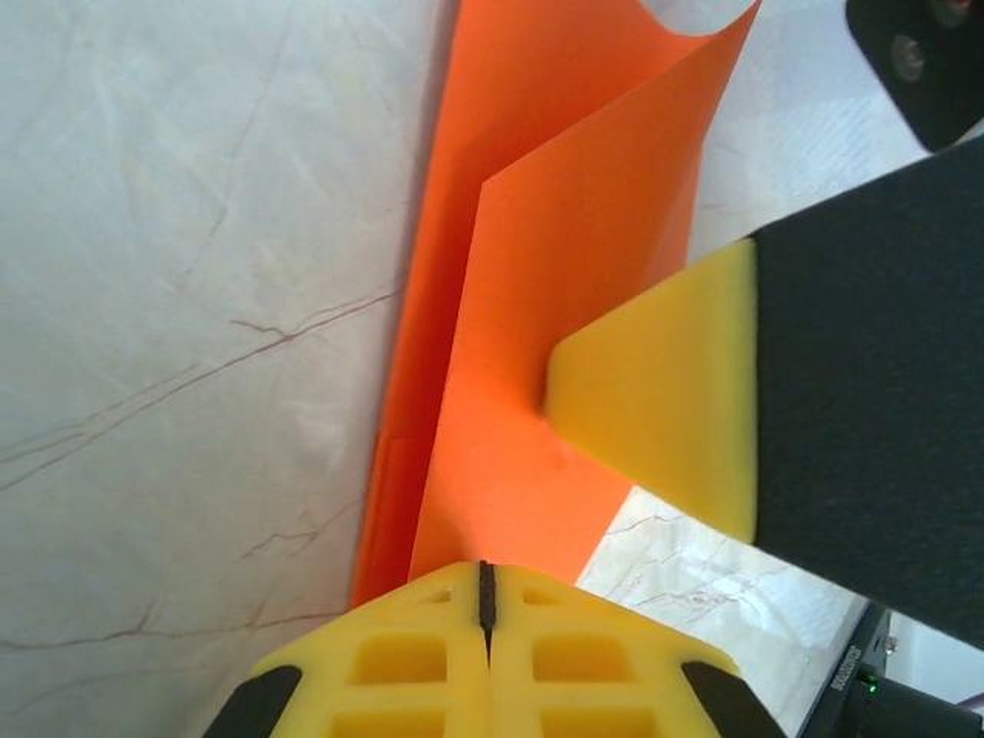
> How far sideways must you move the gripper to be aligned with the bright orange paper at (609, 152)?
2.2 centimetres right to line up with the bright orange paper.
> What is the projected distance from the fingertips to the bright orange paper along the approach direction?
4.7 centimetres.
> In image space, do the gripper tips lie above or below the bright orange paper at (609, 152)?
The gripper tips appear below the bright orange paper at (609, 152) in the 2D image.
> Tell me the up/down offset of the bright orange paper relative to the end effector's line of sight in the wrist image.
Just 6.0 centimetres up.
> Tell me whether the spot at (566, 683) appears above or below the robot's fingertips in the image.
The spot at (566, 683) appears below the robot's fingertips in the image.
